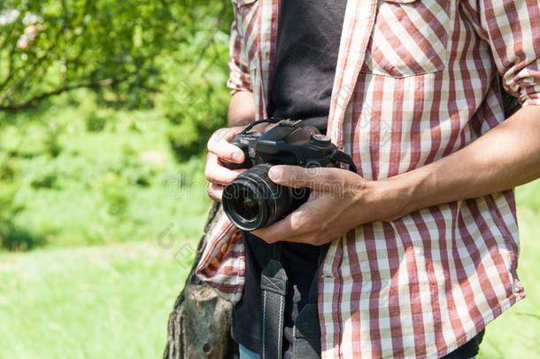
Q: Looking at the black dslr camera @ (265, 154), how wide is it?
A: 14 centimeters.
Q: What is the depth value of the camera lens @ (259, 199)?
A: 90 centimeters.
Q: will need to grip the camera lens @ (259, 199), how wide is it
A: 7 centimeters.
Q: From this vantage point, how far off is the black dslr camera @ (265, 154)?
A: 95 centimeters.
